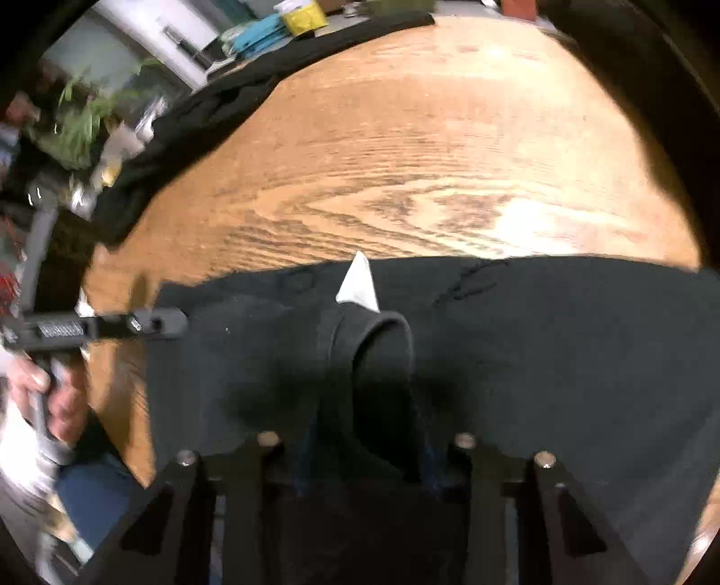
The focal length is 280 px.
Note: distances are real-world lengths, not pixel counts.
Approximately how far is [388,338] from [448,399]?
0.126 feet

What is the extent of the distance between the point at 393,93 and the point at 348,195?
0.10m

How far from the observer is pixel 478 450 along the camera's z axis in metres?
0.07

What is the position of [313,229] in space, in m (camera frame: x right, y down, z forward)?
(-0.029, -0.048, 0.162)

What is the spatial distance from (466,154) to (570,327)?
0.11 meters

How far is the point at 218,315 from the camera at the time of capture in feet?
0.52

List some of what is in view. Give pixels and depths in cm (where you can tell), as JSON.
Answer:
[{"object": "garment", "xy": [562, 341], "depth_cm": 10.2}, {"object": "plant", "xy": [76, 121]}, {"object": "tag", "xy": [357, 284], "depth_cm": 13.4}, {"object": "cloth", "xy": [382, 356], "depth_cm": 12.1}]

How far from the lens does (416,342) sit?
0.12 metres

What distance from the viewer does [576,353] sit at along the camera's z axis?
0.10 metres

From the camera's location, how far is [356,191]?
0.514ft

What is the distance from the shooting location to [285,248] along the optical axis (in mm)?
165

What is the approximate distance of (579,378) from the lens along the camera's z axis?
0.10 m

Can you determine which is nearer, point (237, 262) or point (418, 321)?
point (418, 321)

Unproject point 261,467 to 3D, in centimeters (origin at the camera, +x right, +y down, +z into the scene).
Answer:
(-2.8, 4.5, 6.4)

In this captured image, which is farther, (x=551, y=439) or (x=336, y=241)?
(x=336, y=241)

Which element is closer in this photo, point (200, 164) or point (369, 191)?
point (369, 191)

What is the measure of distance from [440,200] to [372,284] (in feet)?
0.20

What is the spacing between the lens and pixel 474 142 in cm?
13.7
